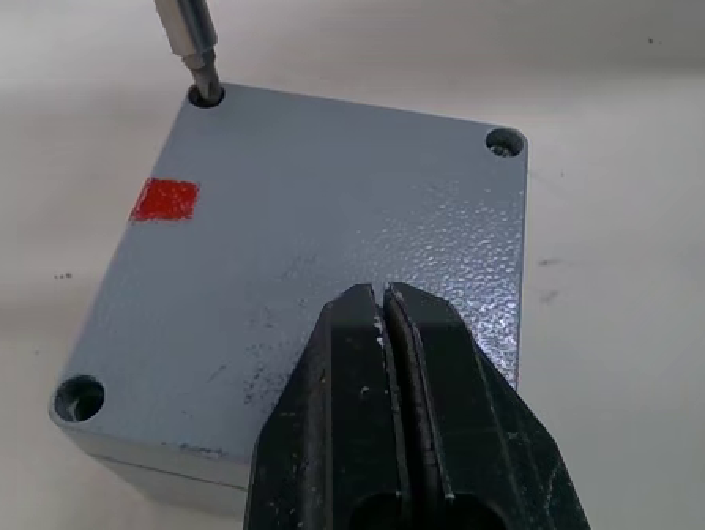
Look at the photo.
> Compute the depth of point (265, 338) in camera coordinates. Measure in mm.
Around 100 mm
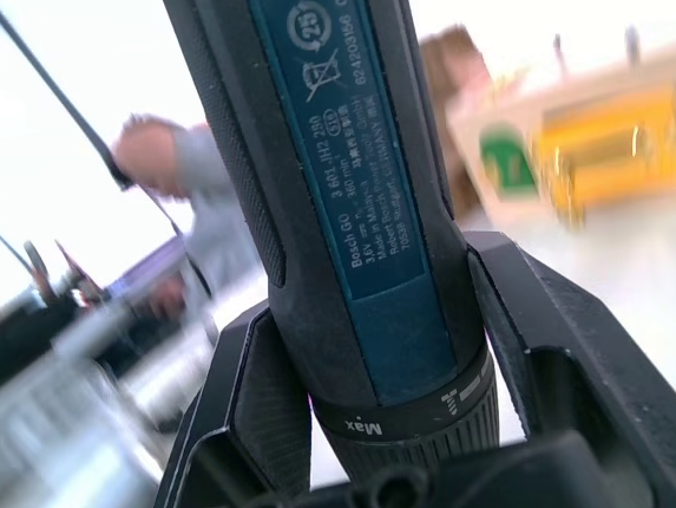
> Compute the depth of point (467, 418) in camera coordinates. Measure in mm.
Around 81 mm
